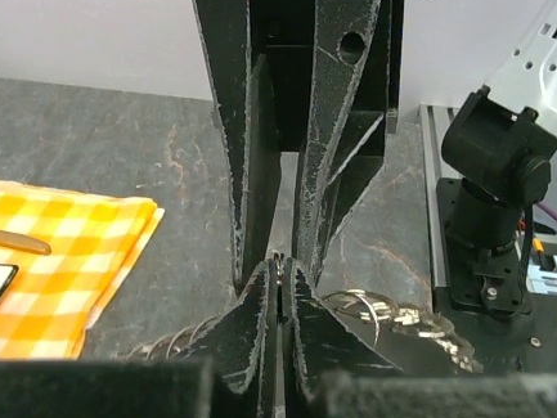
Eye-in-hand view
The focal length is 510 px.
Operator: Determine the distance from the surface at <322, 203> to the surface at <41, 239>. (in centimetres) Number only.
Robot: 41.0
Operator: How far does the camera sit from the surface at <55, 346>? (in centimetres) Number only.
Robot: 38.4
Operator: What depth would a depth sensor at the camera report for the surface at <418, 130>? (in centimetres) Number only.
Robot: 70.0
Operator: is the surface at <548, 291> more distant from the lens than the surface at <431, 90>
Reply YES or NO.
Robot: NO
